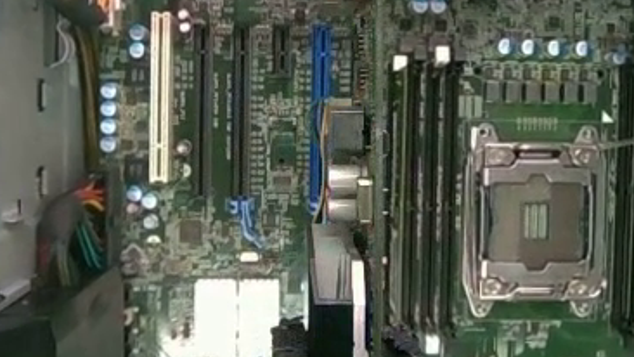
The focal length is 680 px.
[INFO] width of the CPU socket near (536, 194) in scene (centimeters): 7.7
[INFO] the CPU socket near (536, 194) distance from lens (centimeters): 36.1
